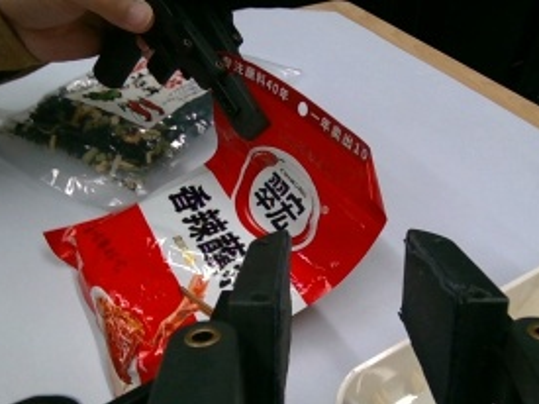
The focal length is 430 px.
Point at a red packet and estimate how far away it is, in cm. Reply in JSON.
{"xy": [153, 255], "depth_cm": 27.8}
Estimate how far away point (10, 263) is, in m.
0.290
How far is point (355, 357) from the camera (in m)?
0.254
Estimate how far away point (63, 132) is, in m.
0.362
